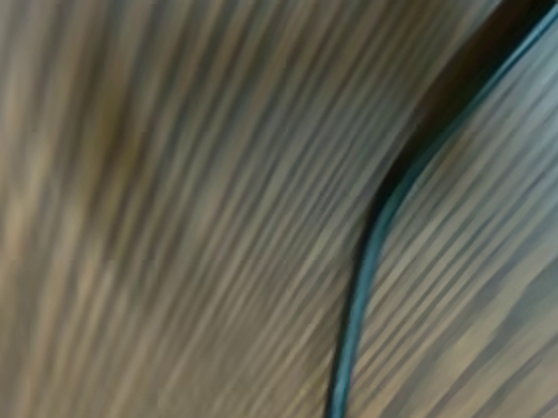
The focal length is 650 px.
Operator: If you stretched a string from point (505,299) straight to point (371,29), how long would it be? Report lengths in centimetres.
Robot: 6.4 centimetres
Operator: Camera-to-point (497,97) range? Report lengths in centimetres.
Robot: 11.2 centimetres
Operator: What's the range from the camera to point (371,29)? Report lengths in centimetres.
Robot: 10.8 centimetres
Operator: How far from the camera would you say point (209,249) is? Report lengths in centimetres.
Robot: 13.7 centimetres
